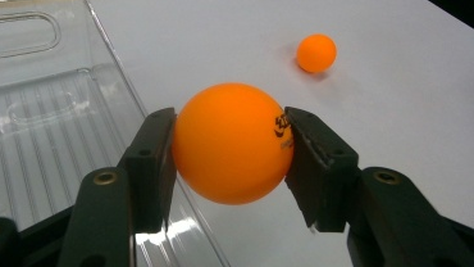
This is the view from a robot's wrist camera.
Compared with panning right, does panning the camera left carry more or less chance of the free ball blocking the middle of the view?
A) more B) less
B)
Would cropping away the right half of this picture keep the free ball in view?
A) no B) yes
A)
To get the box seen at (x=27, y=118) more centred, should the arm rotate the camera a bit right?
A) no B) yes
A)
